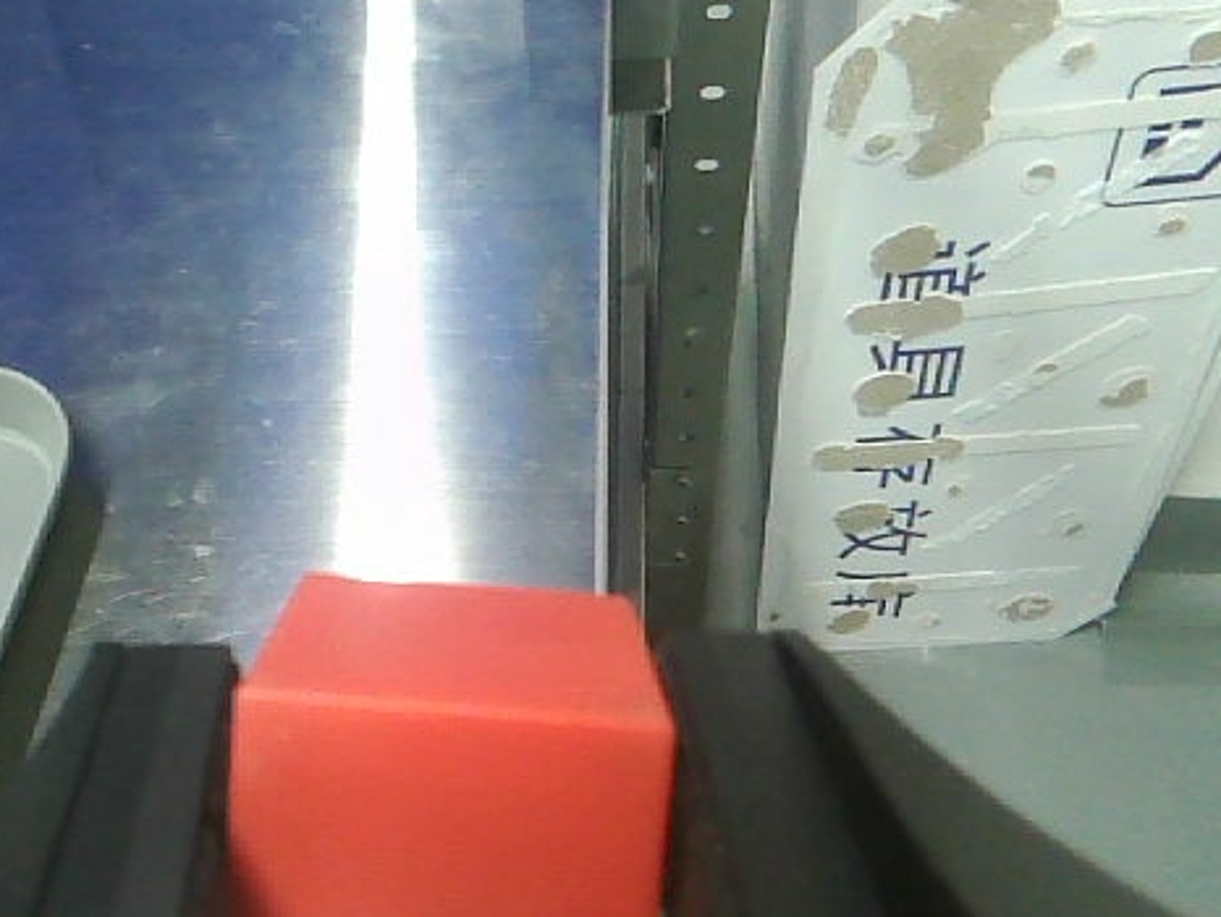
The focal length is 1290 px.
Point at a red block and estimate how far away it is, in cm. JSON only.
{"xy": [451, 797], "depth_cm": 9.7}
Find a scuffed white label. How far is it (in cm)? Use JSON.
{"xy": [1023, 315], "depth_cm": 87.7}
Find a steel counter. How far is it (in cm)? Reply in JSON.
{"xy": [265, 184], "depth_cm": 40.7}
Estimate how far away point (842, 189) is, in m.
0.808
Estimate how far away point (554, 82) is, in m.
0.430
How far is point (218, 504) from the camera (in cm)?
32.5
